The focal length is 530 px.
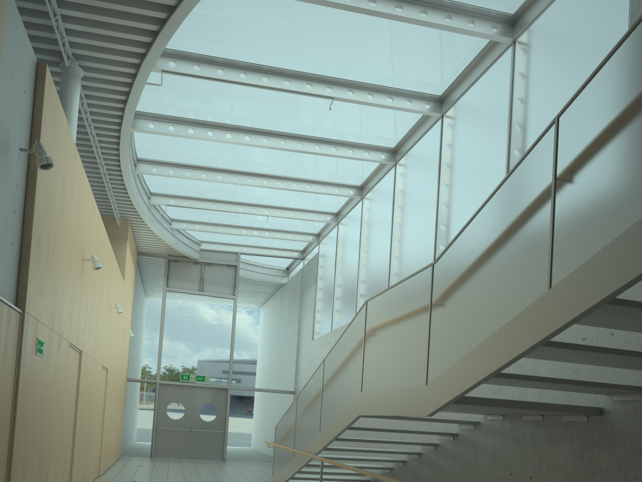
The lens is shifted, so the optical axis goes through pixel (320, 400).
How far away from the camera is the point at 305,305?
15359 mm

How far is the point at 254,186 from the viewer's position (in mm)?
10574

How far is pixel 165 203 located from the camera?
11704mm

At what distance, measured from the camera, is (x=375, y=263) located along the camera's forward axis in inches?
398

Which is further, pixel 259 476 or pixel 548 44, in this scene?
pixel 259 476

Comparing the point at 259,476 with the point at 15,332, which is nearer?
the point at 15,332

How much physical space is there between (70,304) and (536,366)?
5154 mm

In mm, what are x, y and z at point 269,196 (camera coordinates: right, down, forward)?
(-1120, -4478, 11676)

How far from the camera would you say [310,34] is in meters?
6.44

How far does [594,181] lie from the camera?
106 inches

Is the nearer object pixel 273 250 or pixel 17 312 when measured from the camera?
pixel 17 312

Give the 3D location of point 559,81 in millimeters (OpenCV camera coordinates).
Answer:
(2418, -3234, 5399)

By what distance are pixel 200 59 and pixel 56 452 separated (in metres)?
5.26

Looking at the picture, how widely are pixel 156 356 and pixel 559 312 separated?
1339cm

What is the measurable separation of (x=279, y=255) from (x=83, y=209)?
9.76 meters

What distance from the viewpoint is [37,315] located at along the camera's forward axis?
4.69m

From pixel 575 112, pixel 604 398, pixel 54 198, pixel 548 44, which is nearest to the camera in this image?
pixel 575 112

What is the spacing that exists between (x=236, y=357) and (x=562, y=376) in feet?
37.8

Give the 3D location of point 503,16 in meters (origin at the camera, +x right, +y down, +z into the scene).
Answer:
(2.09, -4.40, 6.11)

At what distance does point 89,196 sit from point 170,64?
2070mm

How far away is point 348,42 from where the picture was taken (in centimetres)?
658

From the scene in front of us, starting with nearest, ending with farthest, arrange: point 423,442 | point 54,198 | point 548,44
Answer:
point 54,198
point 548,44
point 423,442

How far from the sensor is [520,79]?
606 cm
